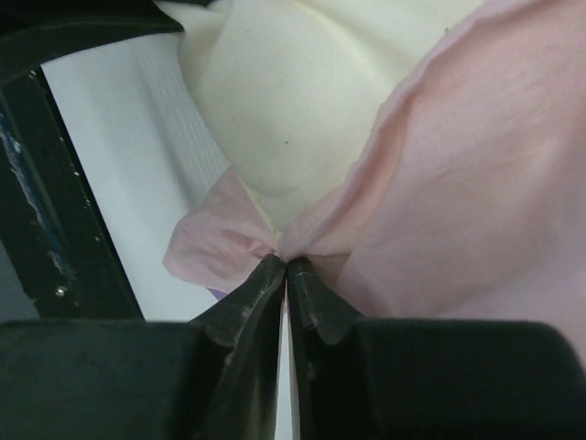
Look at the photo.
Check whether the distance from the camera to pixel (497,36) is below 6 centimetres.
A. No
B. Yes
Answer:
A
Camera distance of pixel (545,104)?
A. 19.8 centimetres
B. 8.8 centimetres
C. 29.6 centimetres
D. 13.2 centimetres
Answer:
D
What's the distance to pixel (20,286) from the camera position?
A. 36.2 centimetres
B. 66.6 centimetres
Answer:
A
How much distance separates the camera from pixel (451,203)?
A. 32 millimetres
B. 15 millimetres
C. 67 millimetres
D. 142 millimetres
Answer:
D
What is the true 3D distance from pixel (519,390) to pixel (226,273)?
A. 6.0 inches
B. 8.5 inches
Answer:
B
